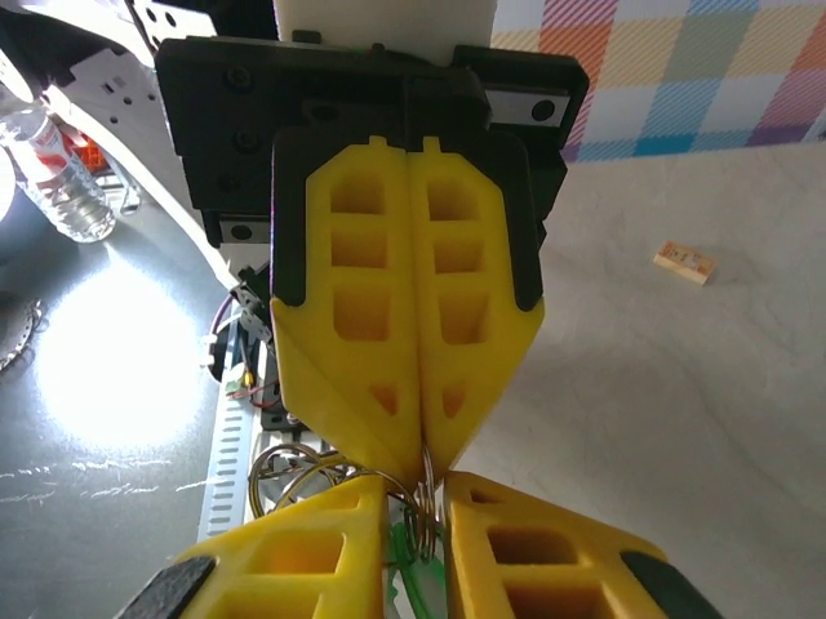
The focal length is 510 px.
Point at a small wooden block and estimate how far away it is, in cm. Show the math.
Location: (678, 258)
Opposite edges: (660, 250), (710, 273)
Size in pixels = sqrt((710 - 660)^2 + (273 - 250)^2) = 55 px
True size ≈ 5.9 cm
Depth = focal length * true size / size in pixels = 510 * 5.9 / 55 = 54.7 cm
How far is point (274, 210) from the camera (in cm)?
9.1
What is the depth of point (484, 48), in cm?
12.4
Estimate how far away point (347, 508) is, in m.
0.078
